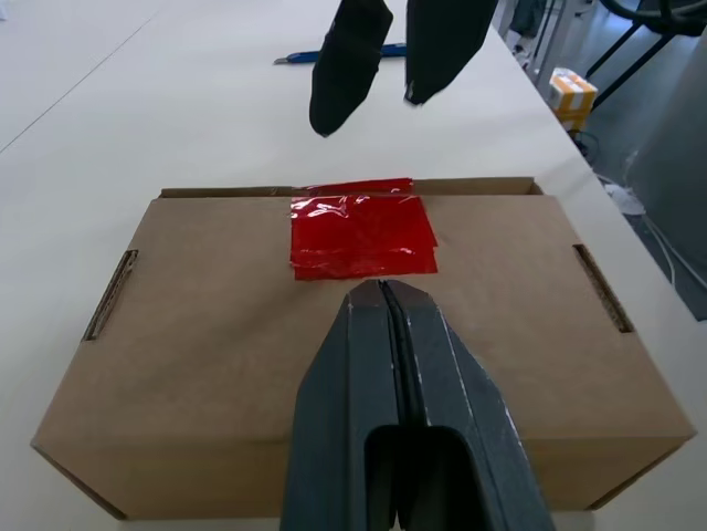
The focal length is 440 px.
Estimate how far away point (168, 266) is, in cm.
12.6
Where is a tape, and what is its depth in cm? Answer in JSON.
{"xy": [362, 236], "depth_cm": 13.3}
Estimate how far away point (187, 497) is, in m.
0.111
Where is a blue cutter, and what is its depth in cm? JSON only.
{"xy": [296, 58], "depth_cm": 38.6}
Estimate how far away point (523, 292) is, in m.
0.117
